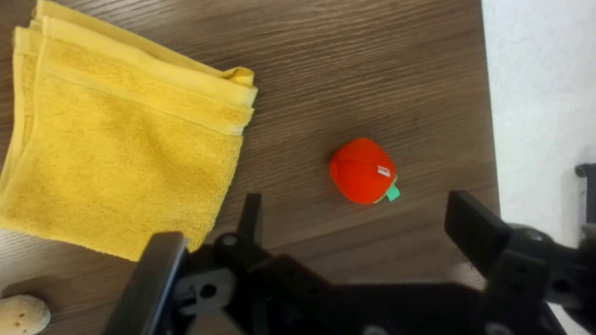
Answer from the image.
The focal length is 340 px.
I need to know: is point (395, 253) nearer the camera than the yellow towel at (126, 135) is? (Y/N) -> N
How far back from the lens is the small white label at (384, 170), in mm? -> Depth: 272 millimeters.
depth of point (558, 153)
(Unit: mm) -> Point (558, 153) sits about 1036 millimeters away.
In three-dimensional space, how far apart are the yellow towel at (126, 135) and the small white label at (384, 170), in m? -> approx 0.207 meters
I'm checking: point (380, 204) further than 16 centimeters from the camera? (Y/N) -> Y
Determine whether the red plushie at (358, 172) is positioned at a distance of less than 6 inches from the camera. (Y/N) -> N
